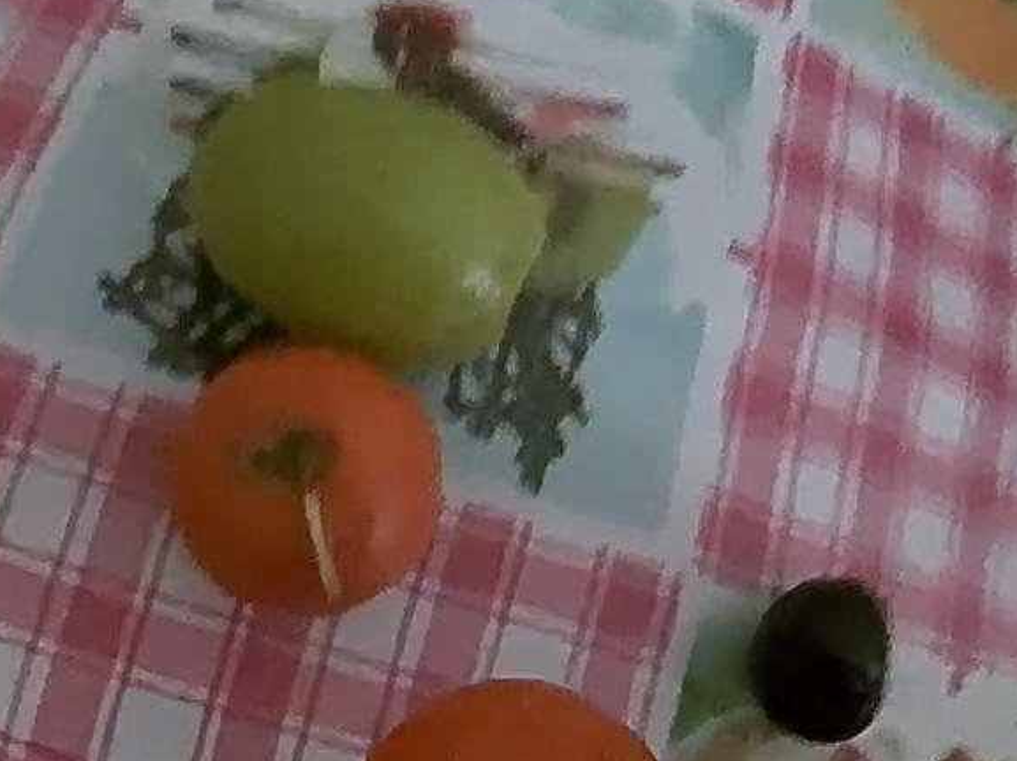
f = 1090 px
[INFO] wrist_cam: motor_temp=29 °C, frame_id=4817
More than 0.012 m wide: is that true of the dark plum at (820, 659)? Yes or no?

Yes

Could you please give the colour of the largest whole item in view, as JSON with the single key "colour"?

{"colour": "green"}

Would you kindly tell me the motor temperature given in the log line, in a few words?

29 °C

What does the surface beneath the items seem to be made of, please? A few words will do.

Printed cloth or plastic sheeting

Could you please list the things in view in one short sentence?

There is a green fruit, two round orange items and a dark rounded object on a patterned covering.

